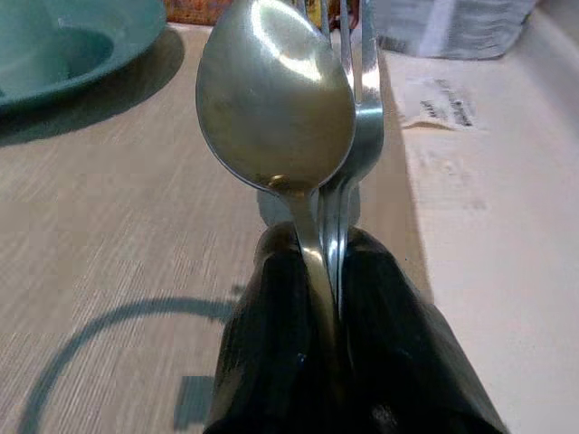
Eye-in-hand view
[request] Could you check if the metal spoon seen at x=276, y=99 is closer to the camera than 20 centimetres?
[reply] yes
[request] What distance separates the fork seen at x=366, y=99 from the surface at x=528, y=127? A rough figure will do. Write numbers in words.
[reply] twenty centimetres
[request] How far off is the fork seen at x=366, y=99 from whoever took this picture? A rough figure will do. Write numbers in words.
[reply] ten centimetres
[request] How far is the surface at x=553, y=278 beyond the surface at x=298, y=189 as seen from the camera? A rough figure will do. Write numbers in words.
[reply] seven centimetres
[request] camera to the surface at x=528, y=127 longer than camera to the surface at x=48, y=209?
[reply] yes
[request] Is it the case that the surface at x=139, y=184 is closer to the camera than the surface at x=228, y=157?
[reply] no
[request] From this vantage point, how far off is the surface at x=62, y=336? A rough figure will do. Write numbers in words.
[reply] thirteen centimetres
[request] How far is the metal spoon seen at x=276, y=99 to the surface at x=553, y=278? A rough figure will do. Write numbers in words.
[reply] fifteen centimetres
